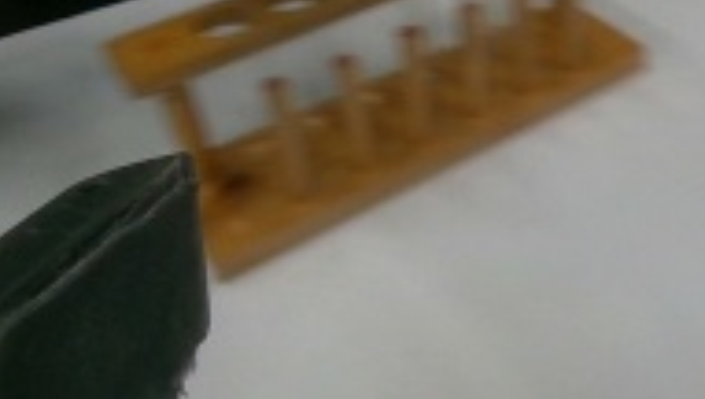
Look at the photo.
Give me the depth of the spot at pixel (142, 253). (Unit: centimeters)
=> Depth: 8.2 cm.
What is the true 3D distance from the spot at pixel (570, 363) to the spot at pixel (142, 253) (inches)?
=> 9.2 in or so.
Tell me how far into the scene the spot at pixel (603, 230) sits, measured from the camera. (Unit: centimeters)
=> Roughly 33.1 cm from the viewpoint.
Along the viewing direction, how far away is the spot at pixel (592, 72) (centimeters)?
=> Depth: 38.8 cm.
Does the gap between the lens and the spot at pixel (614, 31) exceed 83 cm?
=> no
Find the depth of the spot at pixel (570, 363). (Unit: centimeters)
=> 28.8 cm or so.
